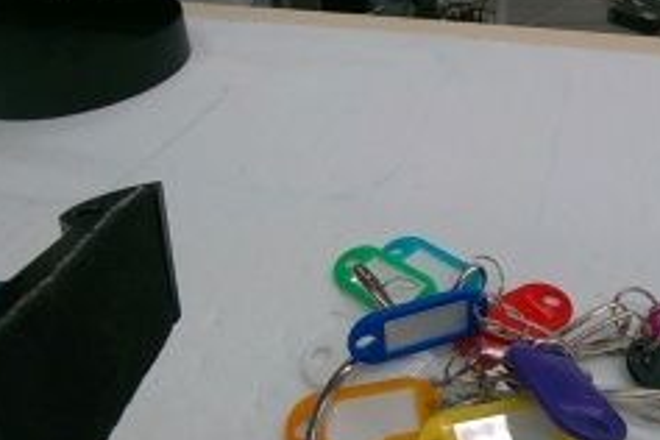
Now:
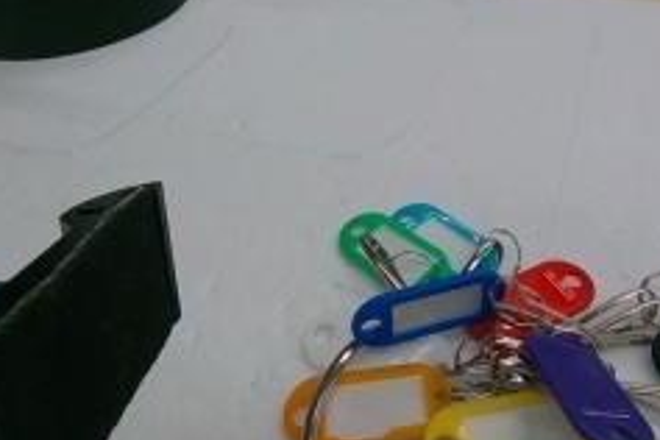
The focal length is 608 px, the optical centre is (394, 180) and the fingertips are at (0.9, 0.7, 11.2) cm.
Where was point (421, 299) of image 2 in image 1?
[411, 315]
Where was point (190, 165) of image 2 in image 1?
[193, 210]
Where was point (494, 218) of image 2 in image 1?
[477, 247]
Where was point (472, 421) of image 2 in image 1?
[460, 427]
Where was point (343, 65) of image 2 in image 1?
[335, 116]
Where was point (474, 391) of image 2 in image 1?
[463, 401]
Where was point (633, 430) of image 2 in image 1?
[605, 420]
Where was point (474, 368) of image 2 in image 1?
[462, 379]
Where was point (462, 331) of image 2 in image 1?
[451, 348]
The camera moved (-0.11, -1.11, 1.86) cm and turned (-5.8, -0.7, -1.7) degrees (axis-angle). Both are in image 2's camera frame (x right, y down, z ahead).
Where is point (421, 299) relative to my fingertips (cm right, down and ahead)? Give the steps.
Match in image 1: (411, 315)
Lens distortion: small
With the camera's turn undone = (411, 315) rotated by (5.8, 0.7, 1.7) degrees = (415, 252)
Shift in y = 252 - 299 = -47 px
Pixels from centre = 252 - 180 = 72 px
Depth = (focal length × move down - pixels from centre × move ahead) / shift = (608 × (-1.11) - 72 × 1.86) / (-47) = (-674.88 - 133.92) / (-47) = -808.8 / (-47) = 17.2 cm
Right of the camera = (x - centre x) × depth / focal length = (421 - 394) × 17.2 / 608 = 0.8 cm
Down from the camera = (y - centre y) × depth / focal length = (299 - 180) × 17.2 / 608 = 3.4 cm
From the fingertips = (right, down, depth) - fingertips = (0.8, 3.4, 17.2) - (0.9, 0.7, 11.2) = (-0.1, 2.7, 6.0) cm
Between the fingers? no
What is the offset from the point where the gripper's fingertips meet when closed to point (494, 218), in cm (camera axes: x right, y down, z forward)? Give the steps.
Match in image 1: (477, 247)
Lens distortion: small
With the camera's turn undone = (477, 247) rotated by (5.8, 0.7, 1.7) degrees = (483, 188)
Shift in y = 188 - 218 = -30 px
Pixels from centre = 188 - 180 = 8 px
Depth = (focal length × move down - pixels from centre × move ahead) / shift = (608 × (-1.11) - 8 × 1.86) / (-30) = (-674.88 - 14.88) / (-30) = -689.76 / (-30) = 23.0 cm
Right of the camera = (x - centre x) × depth / focal length = (494 - 394) × 23.0 / 608 = 3.8 cm
Down from the camera = (y - centre y) × depth / focal length = (218 - 180) × 23.0 / 608 = 1.4 cm
From the fingertips = (right, down, depth) - fingertips = (3.8, 1.4, 23.0) - (0.9, 0.7, 11.2) = (2.9, 0.7, 11.8) cm
Between the fingers? no
